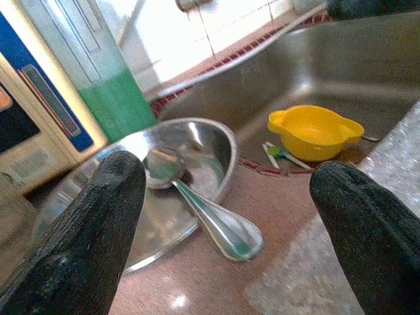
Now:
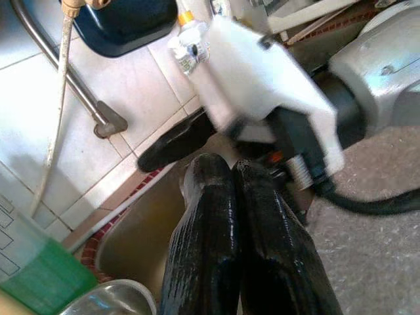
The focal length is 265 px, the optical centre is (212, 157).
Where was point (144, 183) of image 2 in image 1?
[214, 67]
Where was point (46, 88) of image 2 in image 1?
out of view
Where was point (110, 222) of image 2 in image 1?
[175, 93]
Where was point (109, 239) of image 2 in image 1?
[172, 107]
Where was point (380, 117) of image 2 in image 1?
out of view
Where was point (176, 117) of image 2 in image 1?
[258, 14]
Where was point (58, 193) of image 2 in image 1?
[131, 54]
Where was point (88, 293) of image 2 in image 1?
[157, 124]
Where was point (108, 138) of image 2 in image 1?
[187, 13]
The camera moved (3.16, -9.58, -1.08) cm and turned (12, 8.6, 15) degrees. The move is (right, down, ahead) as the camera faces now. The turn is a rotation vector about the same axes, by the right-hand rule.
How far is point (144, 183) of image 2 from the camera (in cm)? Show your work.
Same point in image 1: (214, 67)
Lens distortion: small
With the camera's turn undone = (214, 67) rotated by (-12, -8.6, -15) degrees = (159, 132)
Disparity in y = 132 − 183 = -51 px
Pixels from centre = 132 − 157 = -25 px
Depth = (focal length × move down − pixels from centre × move ahead) / disparity = (265 × (-9.58) − (-25) × (-1.08)) / (-51) = (-2538.7 − 27) / (-51) = -2565.7 / (-51) = 50.3 cm
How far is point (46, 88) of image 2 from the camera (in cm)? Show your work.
Same point in image 1: out of view, so can't triangulate
Depth by eye ≈ 45.1 cm
